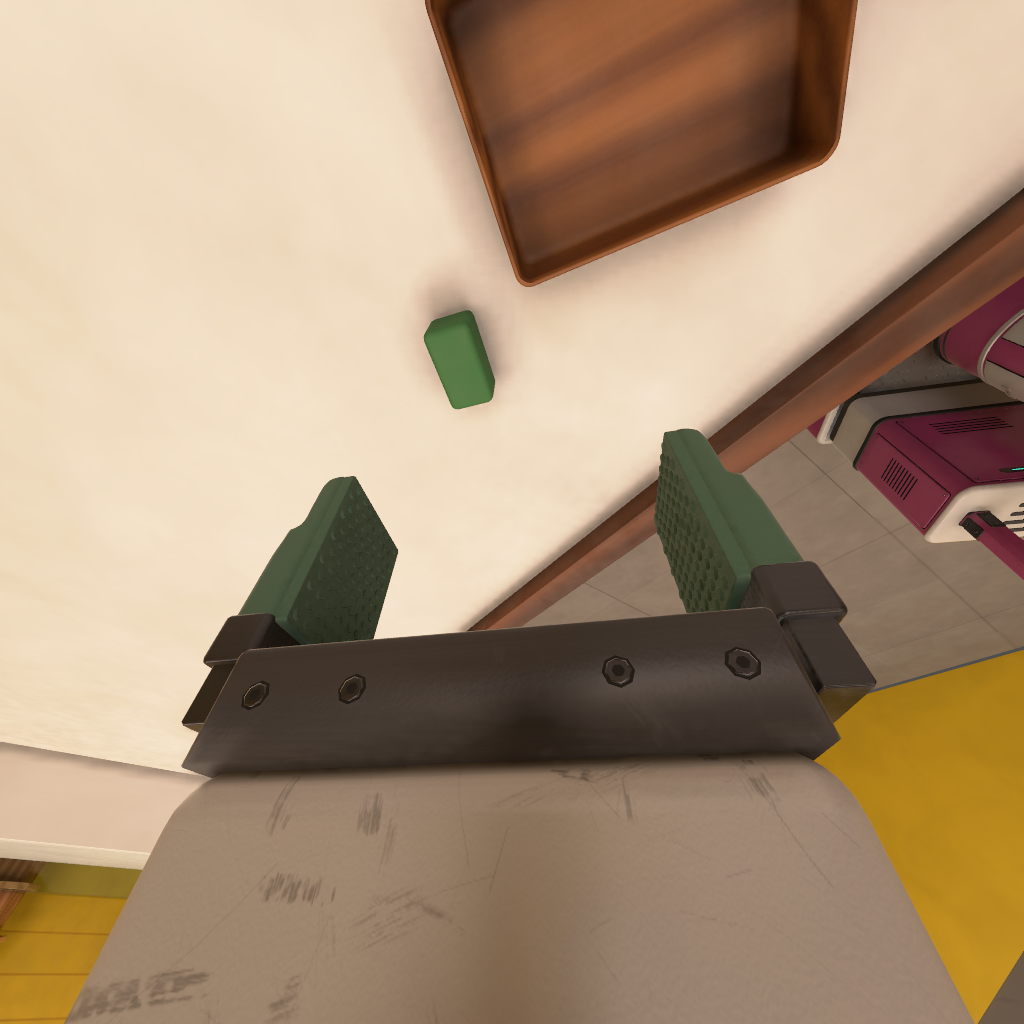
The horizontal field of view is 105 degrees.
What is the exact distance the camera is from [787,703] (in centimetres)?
5.2

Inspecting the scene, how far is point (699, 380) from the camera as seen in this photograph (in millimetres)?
365

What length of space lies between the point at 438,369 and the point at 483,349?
4.5cm

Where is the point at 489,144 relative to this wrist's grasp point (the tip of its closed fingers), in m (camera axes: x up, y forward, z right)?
(0.238, 0.126, -0.015)

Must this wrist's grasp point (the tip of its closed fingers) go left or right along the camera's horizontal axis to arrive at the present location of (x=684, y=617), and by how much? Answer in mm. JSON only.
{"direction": "right", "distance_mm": 28}

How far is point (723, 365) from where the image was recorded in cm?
35.5

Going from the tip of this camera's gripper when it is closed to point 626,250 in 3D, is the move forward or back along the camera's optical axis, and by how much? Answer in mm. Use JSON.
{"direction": "forward", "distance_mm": 166}

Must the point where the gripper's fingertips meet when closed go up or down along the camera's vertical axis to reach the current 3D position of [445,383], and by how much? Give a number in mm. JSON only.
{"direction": "up", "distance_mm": 106}

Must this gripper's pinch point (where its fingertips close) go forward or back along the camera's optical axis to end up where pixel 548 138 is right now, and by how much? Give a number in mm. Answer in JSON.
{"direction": "forward", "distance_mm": 124}

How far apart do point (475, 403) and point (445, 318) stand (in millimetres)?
72

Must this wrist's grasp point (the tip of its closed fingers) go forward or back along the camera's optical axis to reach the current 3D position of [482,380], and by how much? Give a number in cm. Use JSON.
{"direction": "forward", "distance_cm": 20.1}

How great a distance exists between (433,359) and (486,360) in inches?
1.91

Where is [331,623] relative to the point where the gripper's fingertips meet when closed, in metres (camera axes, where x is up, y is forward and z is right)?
(-0.034, -0.028, -0.048)

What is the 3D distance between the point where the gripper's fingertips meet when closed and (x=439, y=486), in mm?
347

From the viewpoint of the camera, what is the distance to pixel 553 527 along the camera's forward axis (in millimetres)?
506

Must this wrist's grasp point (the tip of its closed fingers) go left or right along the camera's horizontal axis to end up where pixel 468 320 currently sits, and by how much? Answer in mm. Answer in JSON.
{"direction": "left", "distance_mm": 35}

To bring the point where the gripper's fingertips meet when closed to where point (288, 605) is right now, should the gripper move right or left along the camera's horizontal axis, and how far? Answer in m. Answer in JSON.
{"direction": "left", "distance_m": 0.051}

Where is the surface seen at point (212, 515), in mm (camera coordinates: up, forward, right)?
(-5, 516, -395)

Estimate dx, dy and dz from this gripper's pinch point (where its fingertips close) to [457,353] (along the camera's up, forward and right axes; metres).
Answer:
(0.124, 0.185, -0.044)

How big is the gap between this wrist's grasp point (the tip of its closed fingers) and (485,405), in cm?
28.1
